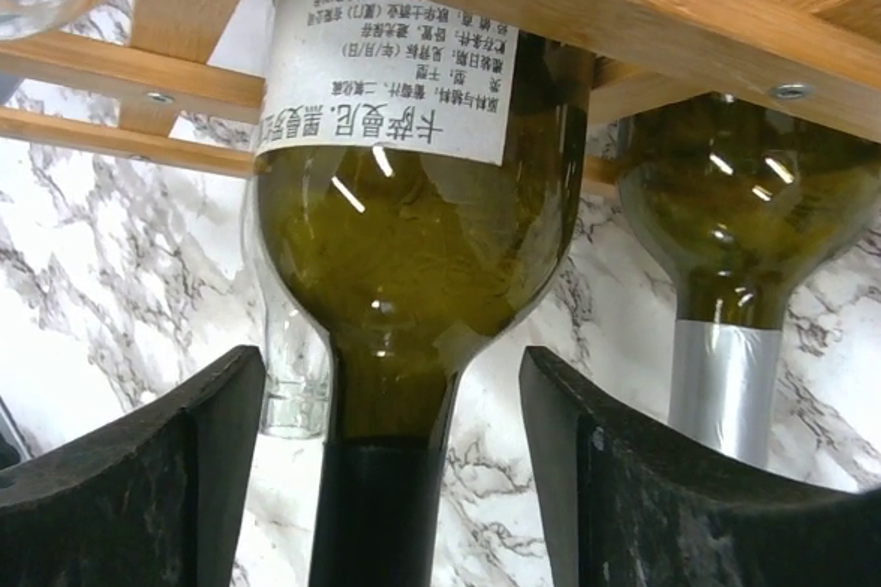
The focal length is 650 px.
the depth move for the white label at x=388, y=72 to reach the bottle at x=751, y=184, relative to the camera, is farther
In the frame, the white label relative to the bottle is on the left.
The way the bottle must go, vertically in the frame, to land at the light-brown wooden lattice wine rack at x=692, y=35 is up.
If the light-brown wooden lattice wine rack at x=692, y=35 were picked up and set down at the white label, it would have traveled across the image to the left.
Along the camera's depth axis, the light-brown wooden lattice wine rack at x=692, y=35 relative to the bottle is closer.
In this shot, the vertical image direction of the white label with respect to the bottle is up.
